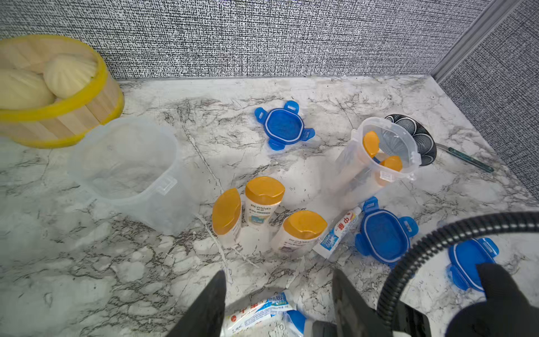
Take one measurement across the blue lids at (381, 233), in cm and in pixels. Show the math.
Actual size ≈ 8.5 cm
Opposite edges: (369, 256), (393, 213)
Apparent size = sqrt((393 - 369)^2 + (256 - 213)^2) = 49 px
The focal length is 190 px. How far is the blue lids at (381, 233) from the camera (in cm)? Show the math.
Distance from the camera = focal length * actual size / apparent size = 190 * 8.5 / 49 = 33.0 cm
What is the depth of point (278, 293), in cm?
24.5
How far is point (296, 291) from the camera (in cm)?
25.5
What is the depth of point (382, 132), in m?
0.248
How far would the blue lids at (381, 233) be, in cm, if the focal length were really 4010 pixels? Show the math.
Distance from the camera = focal length * actual size / apparent size = 4010 * 8.5 / 49 = 695.6 cm
